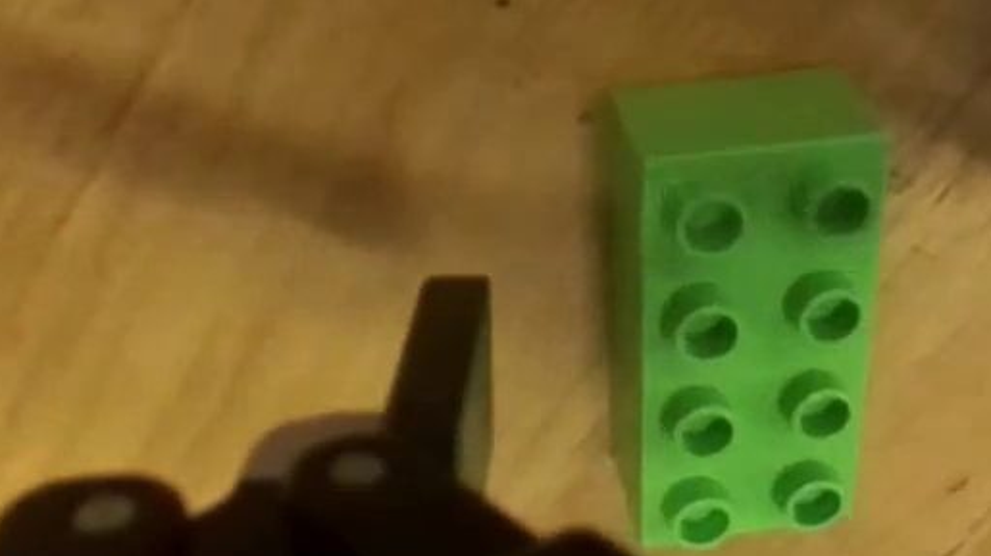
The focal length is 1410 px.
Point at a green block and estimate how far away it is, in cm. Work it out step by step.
Location: (751, 318)
Edges: (611, 320), (874, 302)
Size in pixels = √((874 - 611)² + (320 - 302)²) = 264 px
Actual size ≈ 3.3 cm
Depth = focal length · actual size / size in pixels = 1410 · 3.3 / 264 = 17.6 cm
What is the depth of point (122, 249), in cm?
17.7
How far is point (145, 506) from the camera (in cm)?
10.8
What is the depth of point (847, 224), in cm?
17.3
